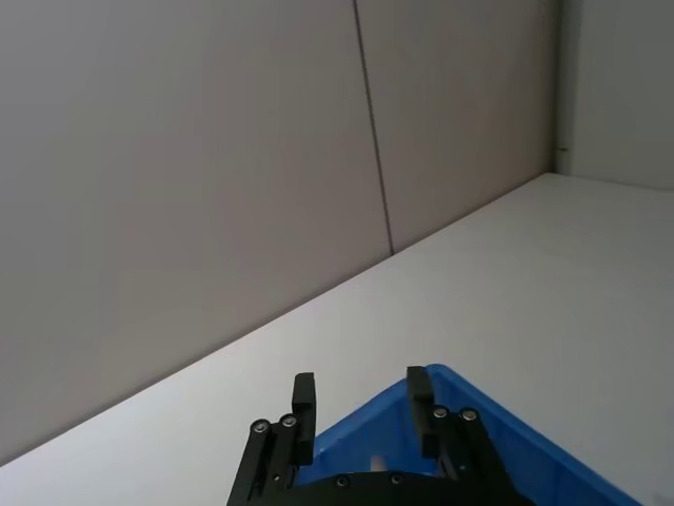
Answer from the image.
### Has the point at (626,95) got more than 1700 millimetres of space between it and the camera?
No.

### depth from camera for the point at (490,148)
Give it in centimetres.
About 75.1 centimetres.

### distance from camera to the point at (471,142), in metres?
About 0.715 metres.

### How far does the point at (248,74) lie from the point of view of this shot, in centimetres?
About 46.0 centimetres.

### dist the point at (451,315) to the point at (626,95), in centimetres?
About 53.2 centimetres.

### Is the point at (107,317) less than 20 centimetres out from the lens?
No.

